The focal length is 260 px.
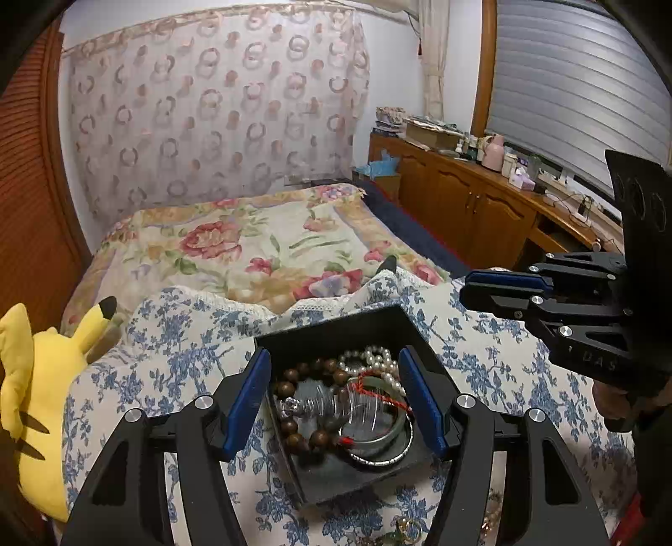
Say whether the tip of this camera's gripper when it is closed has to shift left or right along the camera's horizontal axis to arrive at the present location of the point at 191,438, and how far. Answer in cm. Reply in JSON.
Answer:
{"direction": "left", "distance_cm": 4.2}

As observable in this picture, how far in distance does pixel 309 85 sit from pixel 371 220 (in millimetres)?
1291

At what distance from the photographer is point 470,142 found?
4.706 feet

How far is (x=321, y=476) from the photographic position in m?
0.157

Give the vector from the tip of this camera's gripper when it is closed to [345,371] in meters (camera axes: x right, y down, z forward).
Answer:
(0.009, 0.039, 0.083)

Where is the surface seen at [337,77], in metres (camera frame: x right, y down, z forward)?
(0.012, -1.561, 1.474)

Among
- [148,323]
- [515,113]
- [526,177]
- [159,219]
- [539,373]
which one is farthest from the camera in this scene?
[515,113]

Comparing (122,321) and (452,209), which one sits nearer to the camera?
(122,321)

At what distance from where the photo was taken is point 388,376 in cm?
20.5

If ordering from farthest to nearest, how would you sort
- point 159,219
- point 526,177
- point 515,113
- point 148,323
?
point 515,113 > point 526,177 > point 159,219 > point 148,323

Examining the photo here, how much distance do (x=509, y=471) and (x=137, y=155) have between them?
6.908ft

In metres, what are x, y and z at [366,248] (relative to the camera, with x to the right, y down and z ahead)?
(0.110, -0.135, 0.912)

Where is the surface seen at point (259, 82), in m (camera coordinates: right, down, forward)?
(-0.532, -1.414, 1.328)

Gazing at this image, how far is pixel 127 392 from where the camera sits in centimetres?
18.1

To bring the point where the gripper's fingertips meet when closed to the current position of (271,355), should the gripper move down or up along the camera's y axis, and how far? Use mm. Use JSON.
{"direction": "down", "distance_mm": 21}

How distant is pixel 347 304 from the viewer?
621 millimetres

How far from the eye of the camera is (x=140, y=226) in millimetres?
893

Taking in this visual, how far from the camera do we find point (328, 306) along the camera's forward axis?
646mm

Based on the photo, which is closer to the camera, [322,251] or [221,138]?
[322,251]

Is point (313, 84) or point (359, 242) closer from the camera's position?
point (359, 242)

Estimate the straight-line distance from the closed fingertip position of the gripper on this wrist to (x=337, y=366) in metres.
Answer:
0.094

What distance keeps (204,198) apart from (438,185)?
65.58 inches

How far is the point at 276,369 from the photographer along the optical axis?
20.8cm

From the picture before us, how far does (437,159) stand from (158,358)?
5.622 feet

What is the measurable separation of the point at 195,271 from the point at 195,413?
0.800 metres

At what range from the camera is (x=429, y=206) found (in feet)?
5.241

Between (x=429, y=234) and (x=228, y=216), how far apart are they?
0.874m
